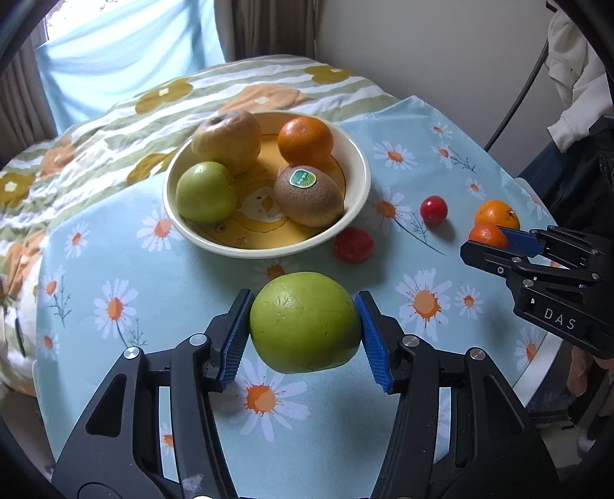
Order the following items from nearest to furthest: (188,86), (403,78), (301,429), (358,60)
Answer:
1. (301,429)
2. (188,86)
3. (403,78)
4. (358,60)

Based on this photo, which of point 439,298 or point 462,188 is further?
point 462,188

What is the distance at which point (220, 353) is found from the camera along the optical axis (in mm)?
71

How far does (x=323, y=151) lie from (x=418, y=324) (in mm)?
182

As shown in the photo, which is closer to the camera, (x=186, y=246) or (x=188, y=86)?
(x=186, y=246)

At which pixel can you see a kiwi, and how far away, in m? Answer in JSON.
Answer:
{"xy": [309, 196], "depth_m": 0.184}

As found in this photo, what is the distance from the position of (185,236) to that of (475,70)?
36.97 inches

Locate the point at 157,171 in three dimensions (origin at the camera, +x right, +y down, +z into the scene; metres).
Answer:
(-0.355, -0.152, 0.474)

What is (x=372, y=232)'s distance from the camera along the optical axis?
0.712ft

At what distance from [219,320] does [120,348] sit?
150 millimetres

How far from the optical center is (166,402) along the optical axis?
0.406 feet

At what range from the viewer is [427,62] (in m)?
0.644

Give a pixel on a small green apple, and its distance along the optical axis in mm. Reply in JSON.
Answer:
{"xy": [205, 192], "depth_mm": 171}

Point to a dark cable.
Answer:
(519, 101)

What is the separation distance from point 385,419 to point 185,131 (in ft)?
2.516

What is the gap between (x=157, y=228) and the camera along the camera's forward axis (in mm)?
208

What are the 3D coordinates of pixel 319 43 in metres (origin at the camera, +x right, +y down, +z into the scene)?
(0.079, -1.136, 1.064)

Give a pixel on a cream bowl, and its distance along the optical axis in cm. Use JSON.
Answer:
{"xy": [357, 169], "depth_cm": 22.4}

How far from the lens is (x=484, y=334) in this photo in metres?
0.162

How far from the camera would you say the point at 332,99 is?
0.685m

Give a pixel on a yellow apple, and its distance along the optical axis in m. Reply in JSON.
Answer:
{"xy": [228, 140], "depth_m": 0.189}

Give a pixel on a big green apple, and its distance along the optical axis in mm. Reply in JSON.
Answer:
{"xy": [303, 323], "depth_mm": 86}

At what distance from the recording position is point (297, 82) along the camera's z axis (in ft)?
2.573
